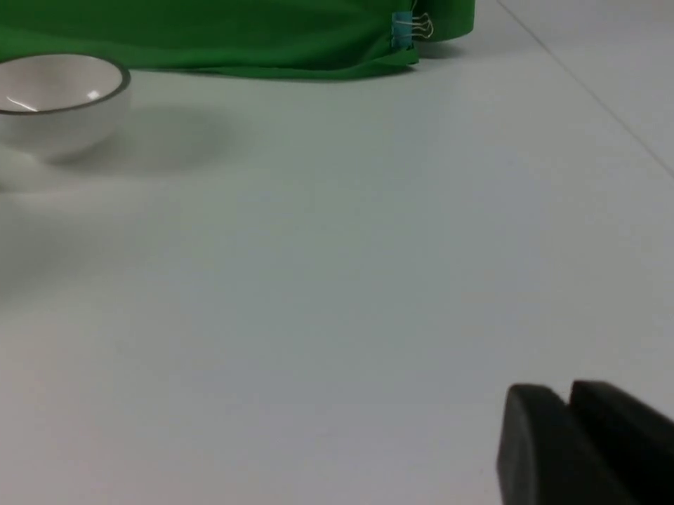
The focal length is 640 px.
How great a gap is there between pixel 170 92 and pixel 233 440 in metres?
0.385

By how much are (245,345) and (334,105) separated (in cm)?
30.6

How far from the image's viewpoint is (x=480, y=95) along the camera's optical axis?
599mm

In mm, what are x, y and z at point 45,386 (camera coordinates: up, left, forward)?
(-62, 134, 292)

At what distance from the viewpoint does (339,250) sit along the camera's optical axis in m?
0.389

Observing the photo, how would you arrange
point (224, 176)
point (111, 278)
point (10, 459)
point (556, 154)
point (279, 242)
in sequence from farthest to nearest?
point (556, 154) > point (224, 176) > point (279, 242) > point (111, 278) > point (10, 459)

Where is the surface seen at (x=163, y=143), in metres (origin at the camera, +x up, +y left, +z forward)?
(0.084, 0.134, 0.492)

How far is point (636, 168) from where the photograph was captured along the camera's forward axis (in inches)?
19.33

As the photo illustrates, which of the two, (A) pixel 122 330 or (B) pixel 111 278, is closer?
(A) pixel 122 330

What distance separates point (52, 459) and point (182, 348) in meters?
0.077

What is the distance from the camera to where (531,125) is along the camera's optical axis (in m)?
0.549

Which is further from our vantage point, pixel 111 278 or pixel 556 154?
pixel 556 154

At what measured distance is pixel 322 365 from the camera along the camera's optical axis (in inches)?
12.24

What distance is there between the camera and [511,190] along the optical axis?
1.499ft

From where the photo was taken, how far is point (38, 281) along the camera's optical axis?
13.84 inches

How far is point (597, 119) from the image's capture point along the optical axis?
564mm

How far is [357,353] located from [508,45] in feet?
1.716

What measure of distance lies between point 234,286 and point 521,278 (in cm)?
16.7

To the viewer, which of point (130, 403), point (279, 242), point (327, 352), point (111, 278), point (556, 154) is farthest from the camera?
point (556, 154)

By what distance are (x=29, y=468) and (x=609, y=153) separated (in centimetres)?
45.5

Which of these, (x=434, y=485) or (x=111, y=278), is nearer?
(x=434, y=485)

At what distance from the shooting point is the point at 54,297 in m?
0.342

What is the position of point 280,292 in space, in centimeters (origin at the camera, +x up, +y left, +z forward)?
(-2.2, 3.2, 35.5)
